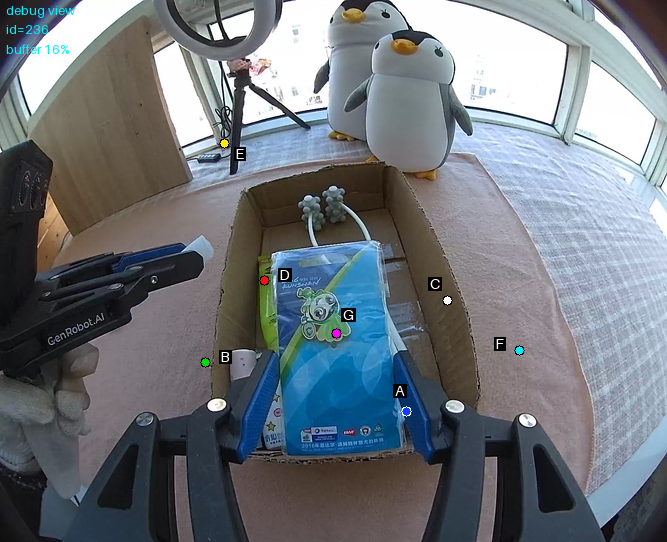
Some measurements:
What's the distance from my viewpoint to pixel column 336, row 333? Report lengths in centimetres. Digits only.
12.2
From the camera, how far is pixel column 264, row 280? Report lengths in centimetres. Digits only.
23.6
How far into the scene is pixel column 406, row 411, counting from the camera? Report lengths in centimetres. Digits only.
9.0
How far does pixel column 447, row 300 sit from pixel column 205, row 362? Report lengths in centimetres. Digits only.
22.8
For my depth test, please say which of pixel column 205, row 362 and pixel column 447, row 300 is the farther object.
pixel column 205, row 362
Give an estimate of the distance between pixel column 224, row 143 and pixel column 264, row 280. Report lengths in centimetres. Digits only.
43.4
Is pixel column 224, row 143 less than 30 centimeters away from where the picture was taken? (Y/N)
N
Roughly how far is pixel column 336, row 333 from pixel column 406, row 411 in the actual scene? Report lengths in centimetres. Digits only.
5.0
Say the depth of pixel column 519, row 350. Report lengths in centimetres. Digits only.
18.9
